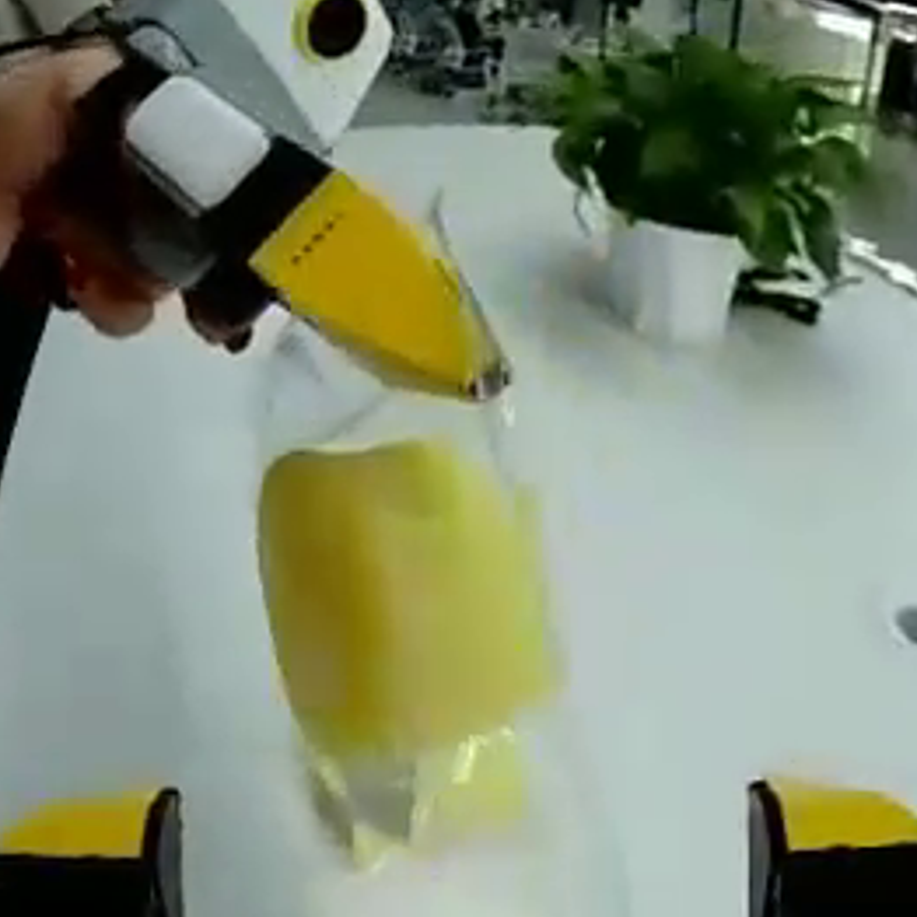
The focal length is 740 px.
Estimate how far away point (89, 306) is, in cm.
19.3
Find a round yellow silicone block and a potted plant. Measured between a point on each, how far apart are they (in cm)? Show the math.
Round yellow silicone block: pixel (400, 561), depth ≈ 14.5 cm
Potted plant: pixel (726, 159), depth ≈ 61.1 cm
Difference across the image ≈ 39.9 cm
Depth difference = 61.1 − 14.5 = 46.6 cm
Distance = √(difference across the image² + depth difference²) = √(39.9² + 46.6²) = 61.3 cm
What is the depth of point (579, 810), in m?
0.333
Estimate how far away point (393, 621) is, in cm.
14.4
